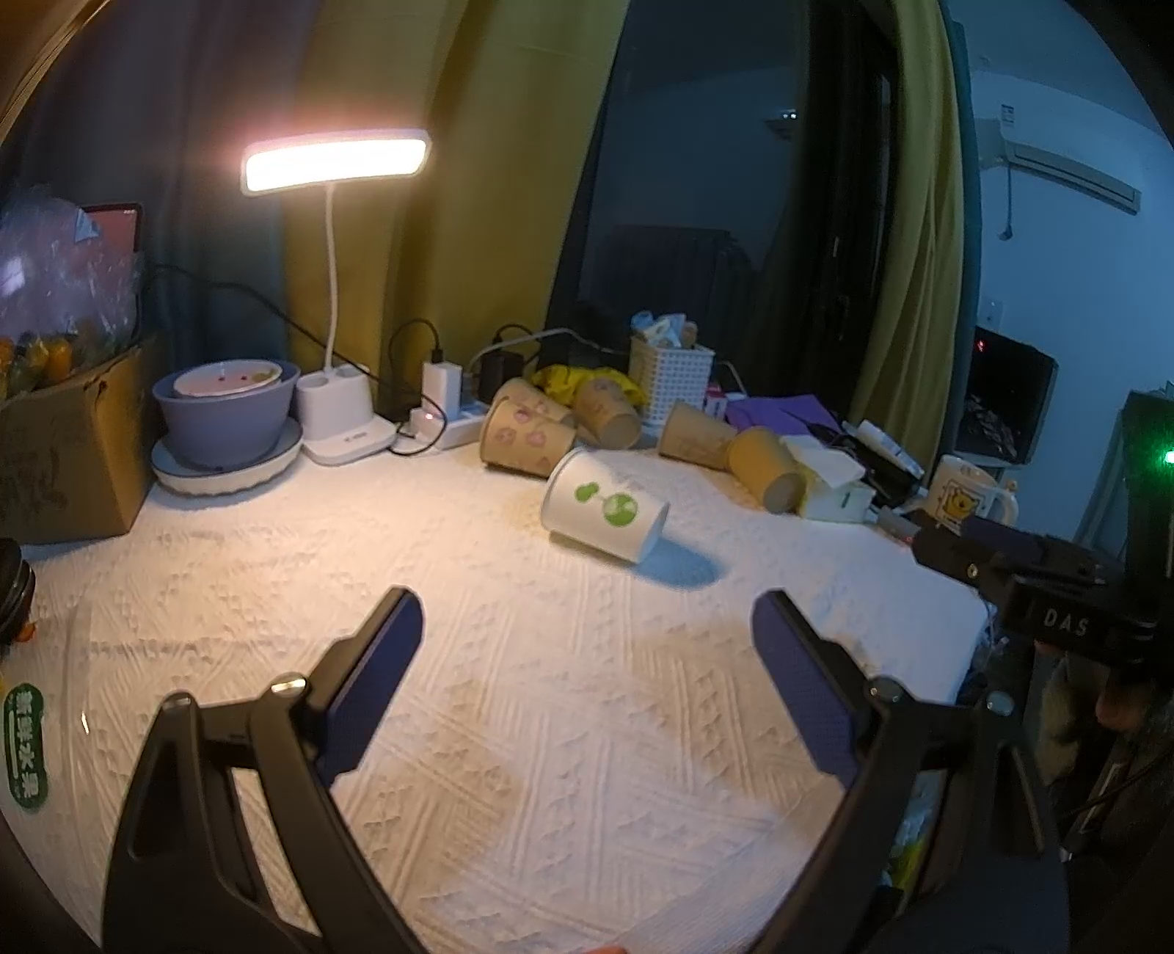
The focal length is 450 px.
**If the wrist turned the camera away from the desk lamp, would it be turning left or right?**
right

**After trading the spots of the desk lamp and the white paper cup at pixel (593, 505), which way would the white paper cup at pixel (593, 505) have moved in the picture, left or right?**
left

